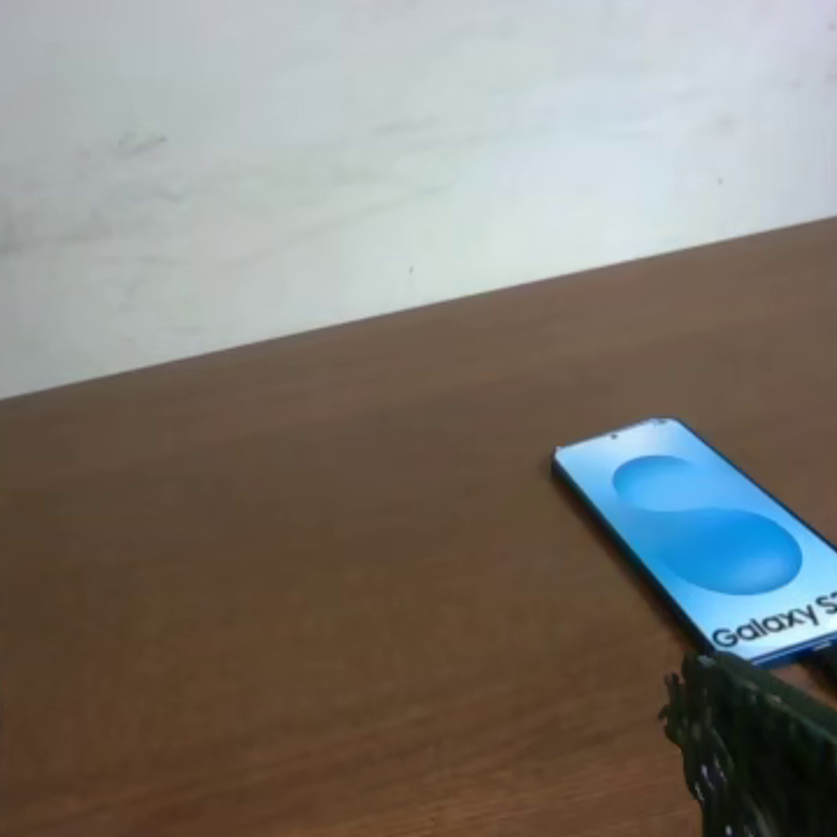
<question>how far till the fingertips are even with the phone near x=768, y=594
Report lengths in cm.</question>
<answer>17.1 centimetres</answer>
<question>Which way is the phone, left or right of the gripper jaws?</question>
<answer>right</answer>
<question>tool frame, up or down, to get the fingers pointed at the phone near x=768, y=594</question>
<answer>down</answer>
